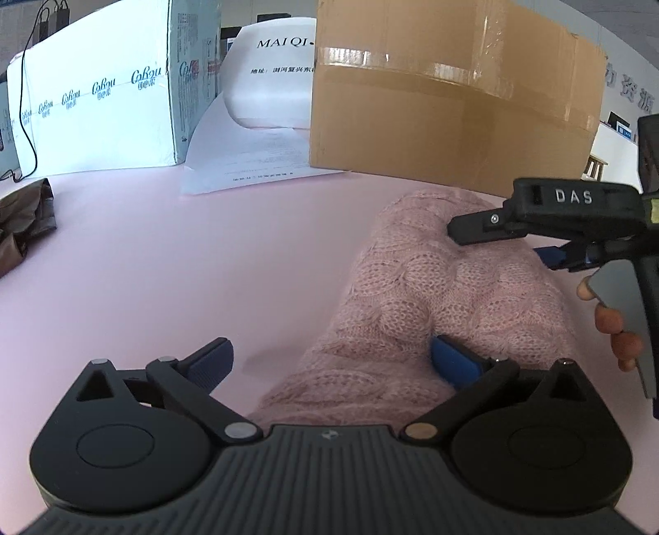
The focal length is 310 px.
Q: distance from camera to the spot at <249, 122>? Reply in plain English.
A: The spot at <249, 122> sits 53.7 centimetres from the camera.
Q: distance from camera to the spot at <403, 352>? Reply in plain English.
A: The spot at <403, 352> sits 12.8 centimetres from the camera.
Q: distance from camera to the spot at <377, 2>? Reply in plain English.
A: The spot at <377, 2> sits 25.6 centimetres from the camera.
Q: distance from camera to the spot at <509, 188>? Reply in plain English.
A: The spot at <509, 188> sits 39.1 centimetres from the camera.
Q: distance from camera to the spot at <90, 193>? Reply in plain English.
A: The spot at <90, 193> sits 32.5 centimetres from the camera.
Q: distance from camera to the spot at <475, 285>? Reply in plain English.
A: The spot at <475, 285> sits 14.8 centimetres from the camera.
